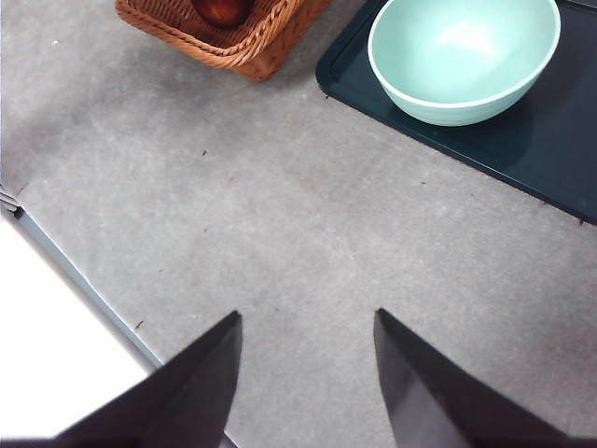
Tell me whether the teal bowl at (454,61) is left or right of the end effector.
Right.

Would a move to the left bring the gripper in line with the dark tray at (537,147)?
No.

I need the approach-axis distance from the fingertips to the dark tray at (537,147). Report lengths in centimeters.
Around 18.9 centimeters.

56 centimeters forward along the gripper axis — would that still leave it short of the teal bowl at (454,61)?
No.

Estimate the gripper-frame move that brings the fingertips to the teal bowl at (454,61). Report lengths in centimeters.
Right 11.8 centimeters, up 7.0 centimeters, forward 25.5 centimeters.

